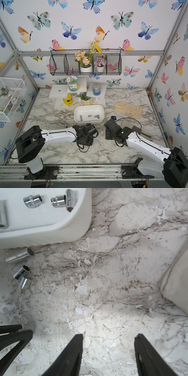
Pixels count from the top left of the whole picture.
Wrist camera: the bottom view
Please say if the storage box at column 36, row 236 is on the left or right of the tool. left
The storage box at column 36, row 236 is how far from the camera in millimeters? 142 millimetres
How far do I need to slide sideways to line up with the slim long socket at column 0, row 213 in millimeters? 206 millimetres left
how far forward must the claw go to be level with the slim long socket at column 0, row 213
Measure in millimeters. 172 millimetres
